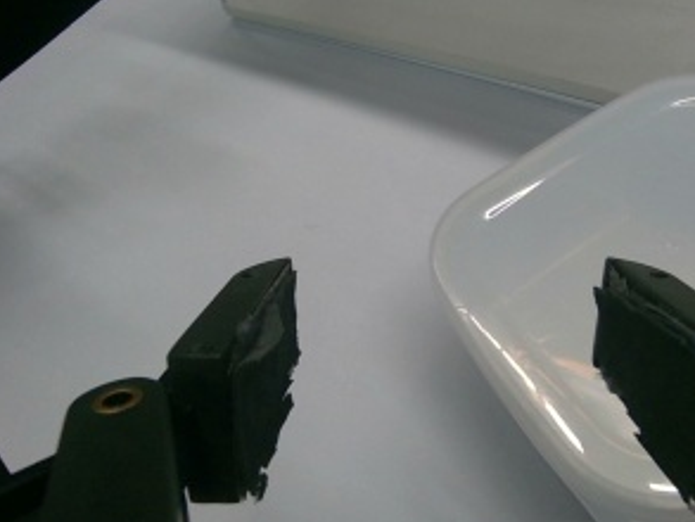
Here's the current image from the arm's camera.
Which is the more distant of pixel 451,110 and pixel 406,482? pixel 451,110
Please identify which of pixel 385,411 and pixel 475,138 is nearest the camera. pixel 385,411
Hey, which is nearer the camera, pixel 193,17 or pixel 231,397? pixel 231,397
